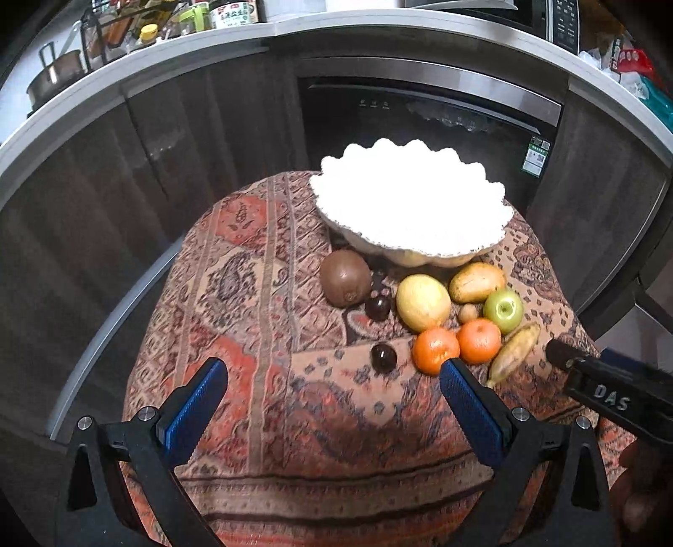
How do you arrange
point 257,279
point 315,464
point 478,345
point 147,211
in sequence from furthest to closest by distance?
point 147,211 > point 257,279 > point 478,345 > point 315,464

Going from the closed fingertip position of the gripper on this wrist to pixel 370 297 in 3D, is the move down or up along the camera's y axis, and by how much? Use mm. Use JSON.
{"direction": "up", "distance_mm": 22}

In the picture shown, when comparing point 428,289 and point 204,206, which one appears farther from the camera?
point 204,206

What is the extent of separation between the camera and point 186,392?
0.079 m

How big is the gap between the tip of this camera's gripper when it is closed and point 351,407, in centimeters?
12.0

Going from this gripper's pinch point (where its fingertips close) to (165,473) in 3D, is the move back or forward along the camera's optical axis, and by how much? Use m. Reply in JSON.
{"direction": "back", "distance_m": 0.088}

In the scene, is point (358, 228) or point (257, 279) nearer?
point (358, 228)

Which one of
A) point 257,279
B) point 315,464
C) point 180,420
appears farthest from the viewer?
point 257,279

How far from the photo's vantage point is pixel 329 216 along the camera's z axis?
0.296 metres

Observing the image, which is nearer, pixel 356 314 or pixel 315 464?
pixel 315 464

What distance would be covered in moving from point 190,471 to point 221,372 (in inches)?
6.74

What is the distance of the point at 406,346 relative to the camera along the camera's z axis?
0.256 meters

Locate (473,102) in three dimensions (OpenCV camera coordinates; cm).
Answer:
(27.5, -36.0, 35.4)

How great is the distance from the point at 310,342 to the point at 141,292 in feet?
1.309

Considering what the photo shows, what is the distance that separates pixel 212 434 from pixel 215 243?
280 mm

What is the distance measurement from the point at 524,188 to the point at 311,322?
20.75 inches

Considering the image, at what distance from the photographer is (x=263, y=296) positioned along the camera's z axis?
0.998 feet

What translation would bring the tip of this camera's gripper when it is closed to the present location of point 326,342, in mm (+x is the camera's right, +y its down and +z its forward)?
(-7, 24, 134)

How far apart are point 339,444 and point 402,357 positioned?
10.6 centimetres

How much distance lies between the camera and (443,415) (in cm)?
20.6

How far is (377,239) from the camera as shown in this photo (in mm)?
264

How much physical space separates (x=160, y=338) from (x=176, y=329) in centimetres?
2.6

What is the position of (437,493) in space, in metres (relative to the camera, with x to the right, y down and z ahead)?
(0.091, 0.181, 0.158)

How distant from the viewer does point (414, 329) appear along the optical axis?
0.805ft

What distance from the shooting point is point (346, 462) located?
0.188 m

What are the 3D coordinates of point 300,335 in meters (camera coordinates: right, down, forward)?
(-0.035, 0.052, 0.272)

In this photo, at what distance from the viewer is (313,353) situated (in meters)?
0.258
